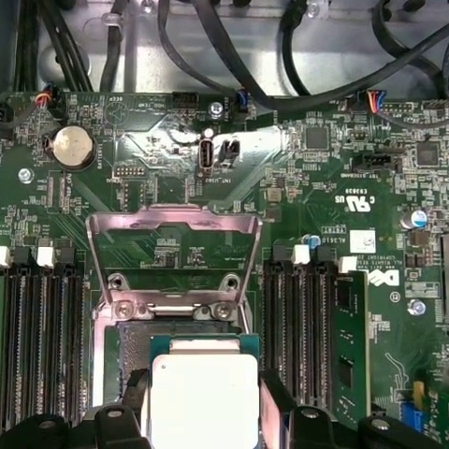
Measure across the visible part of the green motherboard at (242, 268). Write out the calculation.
True span ≈ 20.6 cm
Opposite edges: (20, 265), (442, 272)
Span in pixels = sqrt((442 - 20)^2 + (272 - 265)^2) = 422 px
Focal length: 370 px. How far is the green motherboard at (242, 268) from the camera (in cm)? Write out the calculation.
Depth = focal length * true span / span in pixels = 370 * 20.6 / 422 = 18.1 cm
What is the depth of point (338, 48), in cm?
20.8
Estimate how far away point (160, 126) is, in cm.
18.9
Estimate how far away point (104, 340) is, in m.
0.18
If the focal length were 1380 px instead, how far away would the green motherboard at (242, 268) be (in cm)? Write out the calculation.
Depth = focal length * true span / span in pixels = 1380 * 20.6 / 422 = 67.4 cm
